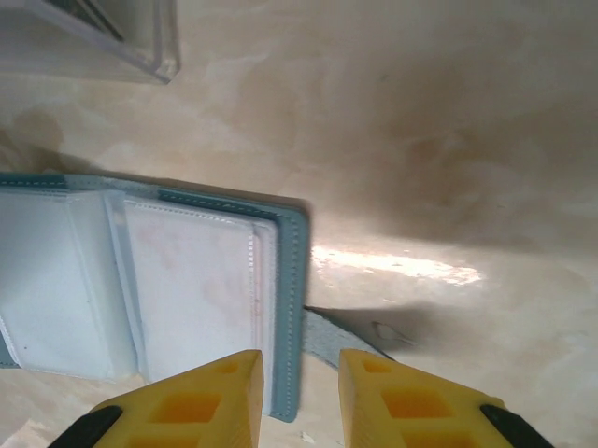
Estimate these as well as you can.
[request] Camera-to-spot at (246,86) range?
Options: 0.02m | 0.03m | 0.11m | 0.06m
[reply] 0.11m
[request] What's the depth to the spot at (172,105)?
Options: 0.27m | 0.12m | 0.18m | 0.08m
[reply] 0.12m
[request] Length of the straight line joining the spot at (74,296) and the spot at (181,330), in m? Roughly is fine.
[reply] 0.05m
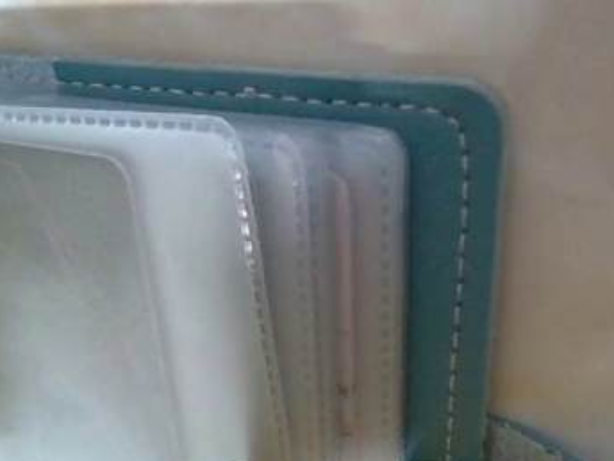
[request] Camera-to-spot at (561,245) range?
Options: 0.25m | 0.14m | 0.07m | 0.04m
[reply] 0.07m
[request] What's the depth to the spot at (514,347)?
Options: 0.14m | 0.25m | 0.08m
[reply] 0.08m
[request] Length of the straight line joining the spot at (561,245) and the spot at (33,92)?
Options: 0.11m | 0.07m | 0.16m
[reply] 0.07m
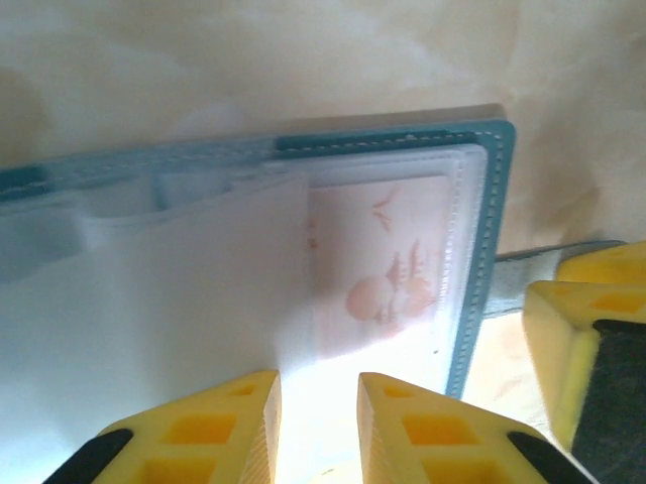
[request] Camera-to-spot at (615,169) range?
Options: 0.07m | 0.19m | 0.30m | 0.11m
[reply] 0.11m
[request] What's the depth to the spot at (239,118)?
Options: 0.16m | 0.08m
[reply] 0.08m
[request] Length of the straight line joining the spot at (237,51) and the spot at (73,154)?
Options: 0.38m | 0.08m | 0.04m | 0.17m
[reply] 0.04m
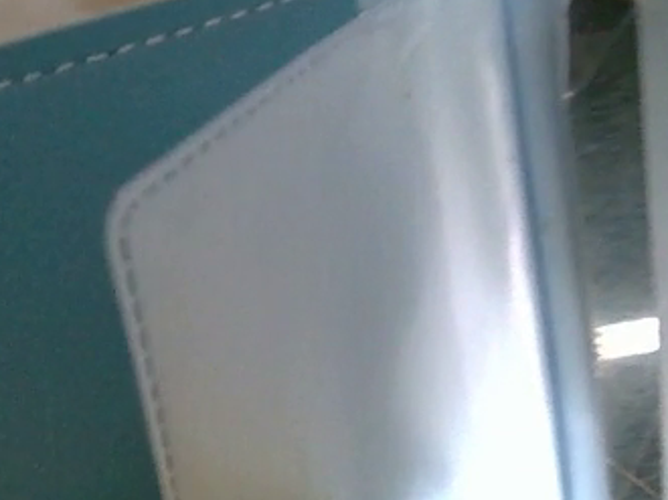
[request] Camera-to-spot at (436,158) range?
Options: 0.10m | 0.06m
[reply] 0.10m
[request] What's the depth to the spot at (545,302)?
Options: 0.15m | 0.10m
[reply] 0.10m
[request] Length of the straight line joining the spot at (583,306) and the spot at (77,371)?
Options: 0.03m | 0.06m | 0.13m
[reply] 0.06m
